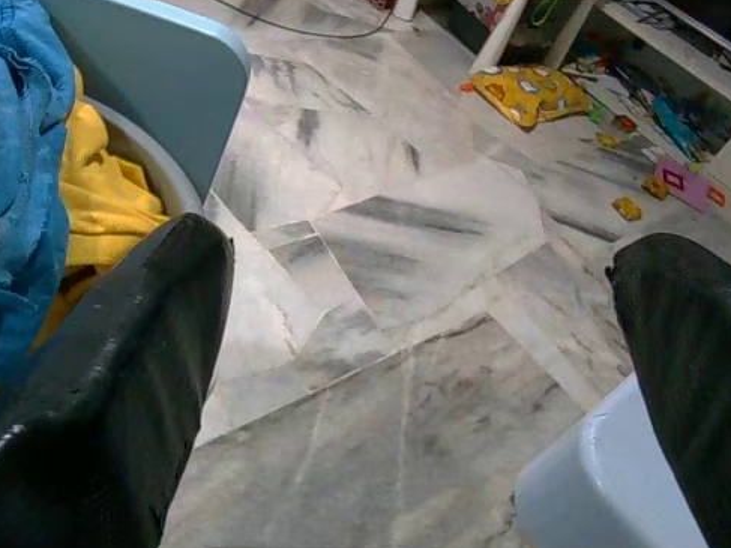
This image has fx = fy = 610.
Please tell me the depth of the surface at <371, 475> as seen from the camera. Measure in mm. Use a full sentence.
Looking through the camera, the surface at <371, 475> is about 911 millimeters away.
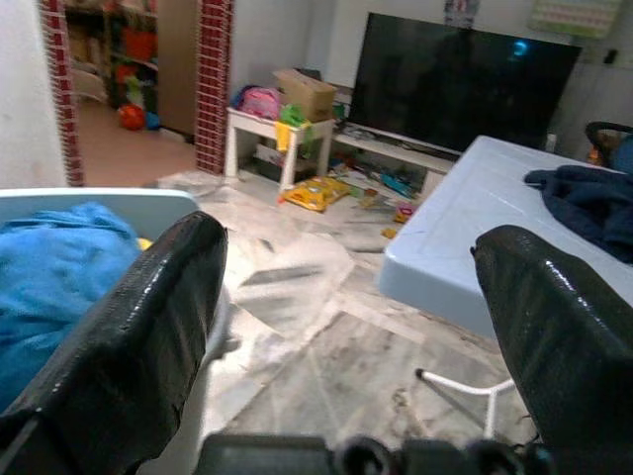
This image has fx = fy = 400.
Please tell me the depth of the surface at <473, 417> as seen from the camera. Measure in mm. Use a full sentence.
Looking through the camera, the surface at <473, 417> is about 1094 millimeters away.
